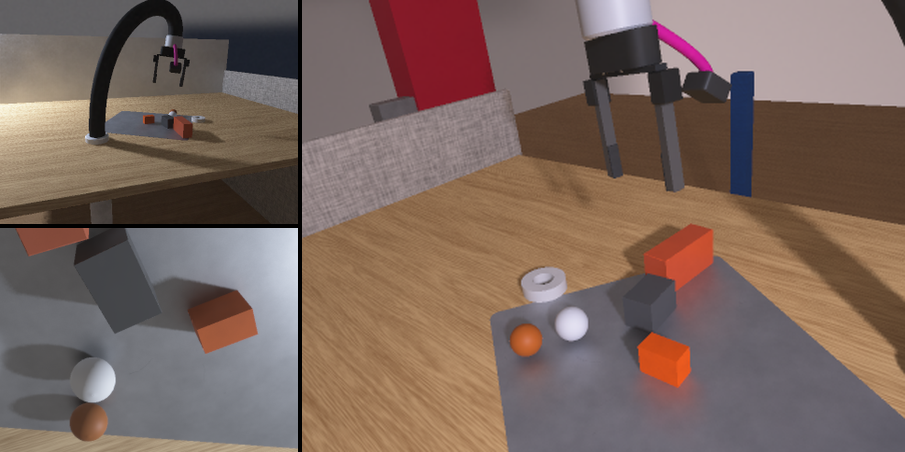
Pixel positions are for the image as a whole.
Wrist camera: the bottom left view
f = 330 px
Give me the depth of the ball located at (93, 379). 29.1cm
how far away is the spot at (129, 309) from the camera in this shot 24.9cm
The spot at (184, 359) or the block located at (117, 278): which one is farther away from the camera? the spot at (184, 359)
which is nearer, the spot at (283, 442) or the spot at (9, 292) the spot at (9, 292)
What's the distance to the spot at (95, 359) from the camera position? 30.4cm
